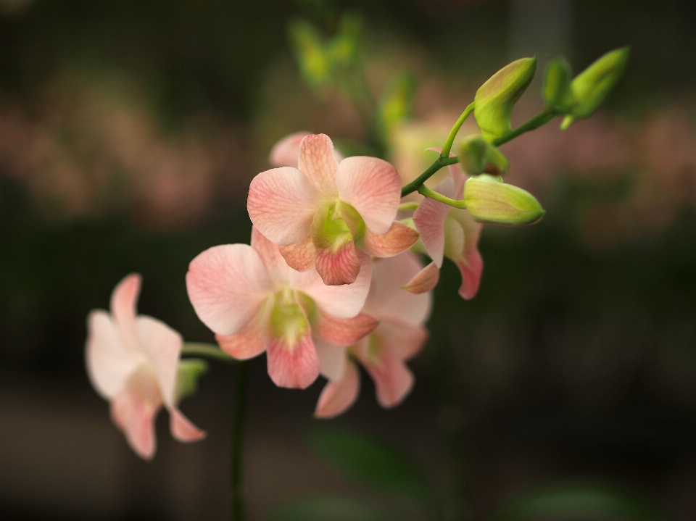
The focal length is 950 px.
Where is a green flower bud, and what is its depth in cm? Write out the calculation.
Location: (502, 97)
Edges: (481, 133), (525, 58)
Span in the image = sqrt((525 - 481)^2 + (133 - 58)^2) = 87 px
Actual span: about 2.7 cm
Distance from the camera = focal length * actual span / span in the image = 950 * 2.7 / 87 = 29.5 cm
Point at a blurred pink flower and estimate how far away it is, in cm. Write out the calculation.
Location: (275, 307)
Edges: (186, 277), (362, 336)
Span in the image = sqrt((362 - 186)^2 + (336 - 277)^2) = 186 px
Actual span: about 6.0 cm
Distance from the camera = focal length * actual span / span in the image = 950 * 6.0 / 186 = 30.6 cm
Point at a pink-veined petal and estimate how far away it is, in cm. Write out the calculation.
Location: (161, 353)
Edges: (151, 317), (173, 404)
Span in the image = sqrt((173 - 151)^2 + (404 - 317)^2) = 90 px
Actual span: about 3.2 cm
Distance from the camera = focal length * actual span / span in the image = 950 * 3.2 / 90 = 33.8 cm
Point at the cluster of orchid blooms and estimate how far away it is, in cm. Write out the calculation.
Location: (333, 267)
Edges: (112, 408), (623, 64)
Span in the image = sqrt((623 - 112)^2 + (408 - 64)^2) = 616 px
Actual span: about 19.9 cm
Distance from the camera = focal length * actual span / span in the image = 950 * 19.9 / 616 = 30.7 cm
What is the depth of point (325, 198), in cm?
29.6
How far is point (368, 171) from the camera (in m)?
0.28
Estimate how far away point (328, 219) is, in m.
0.30
